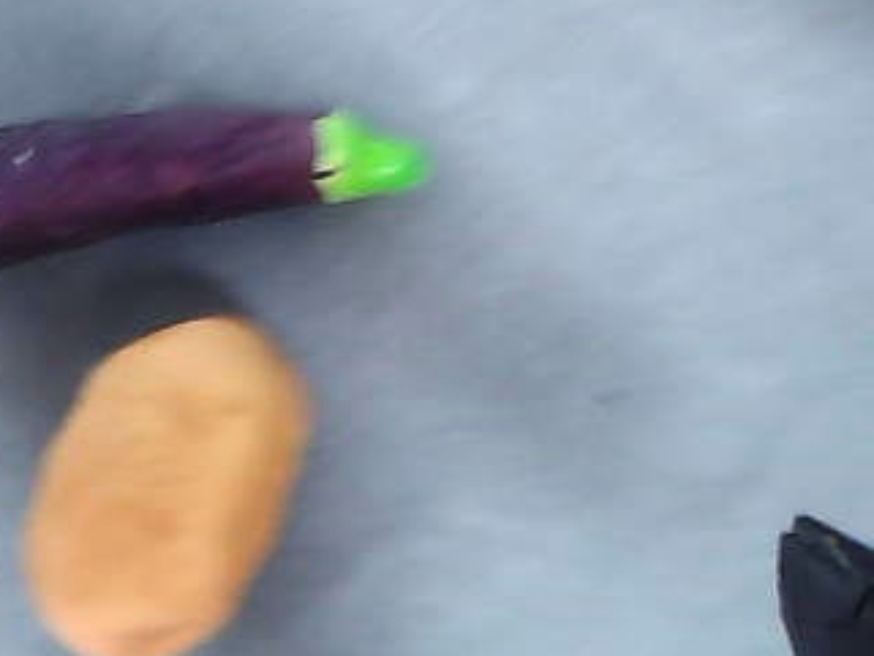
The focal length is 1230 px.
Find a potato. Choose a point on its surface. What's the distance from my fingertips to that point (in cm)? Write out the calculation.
Where the fingertips would meet: at (371, 565), depth ≈ 13.3 cm
Potato: at (167, 491), depth ≈ 30.2 cm
Forward = object depth − fingertip depth = 30.2 − 13.3 = 16.9 cm
Right of the fingertips ≈ -5.0 cm
Down from the fingertips ≈ 1.6 cm
Distance = √(forward² + right² + down²) = √(16.9² + (-5.0)² + 1.6²) = 17.7 cm
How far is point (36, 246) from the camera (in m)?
0.366
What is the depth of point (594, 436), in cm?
34.4
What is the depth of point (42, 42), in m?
0.410
